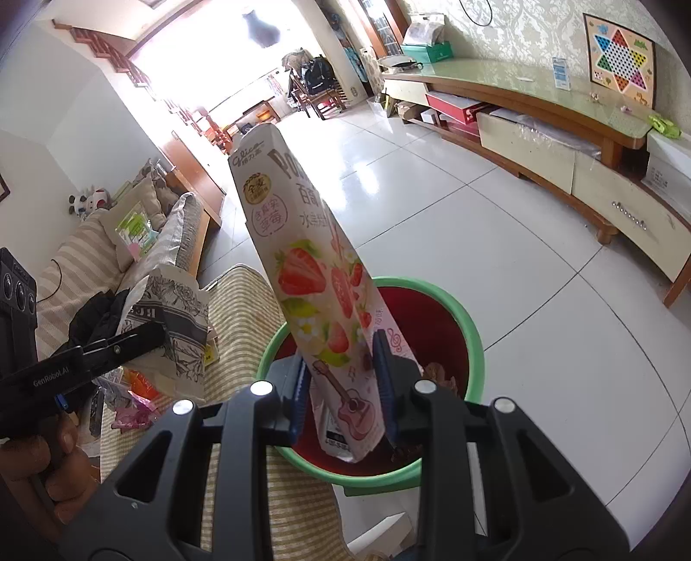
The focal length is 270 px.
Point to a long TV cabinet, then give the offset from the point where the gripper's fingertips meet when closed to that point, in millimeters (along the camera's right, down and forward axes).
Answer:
(540, 125), offset (655, -523, 476)

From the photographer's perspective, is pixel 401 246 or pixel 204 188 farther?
pixel 204 188

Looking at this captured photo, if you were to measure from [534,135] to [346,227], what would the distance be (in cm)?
85.5

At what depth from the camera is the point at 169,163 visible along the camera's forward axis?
4.962 ft

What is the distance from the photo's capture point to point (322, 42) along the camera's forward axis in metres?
1.974

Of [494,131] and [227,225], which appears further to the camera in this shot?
[227,225]

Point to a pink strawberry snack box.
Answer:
[302, 259]

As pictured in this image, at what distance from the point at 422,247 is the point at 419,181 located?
1.360ft

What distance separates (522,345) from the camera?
543 mm

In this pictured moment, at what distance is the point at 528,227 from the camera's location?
736 mm

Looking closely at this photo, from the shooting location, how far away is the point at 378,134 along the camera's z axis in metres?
1.685

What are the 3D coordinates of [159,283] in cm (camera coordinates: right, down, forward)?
(-12.6, 0.8, 15.1)

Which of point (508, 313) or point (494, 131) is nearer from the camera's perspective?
point (508, 313)

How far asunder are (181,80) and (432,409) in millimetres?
4487

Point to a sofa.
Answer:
[108,241]

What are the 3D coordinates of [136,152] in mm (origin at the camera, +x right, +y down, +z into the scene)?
(-1518, -865, 1361)

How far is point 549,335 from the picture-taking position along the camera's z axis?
0.518 m

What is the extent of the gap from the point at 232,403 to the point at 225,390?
0.863 feet

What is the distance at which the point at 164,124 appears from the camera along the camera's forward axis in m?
1.656

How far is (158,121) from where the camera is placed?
5.075ft
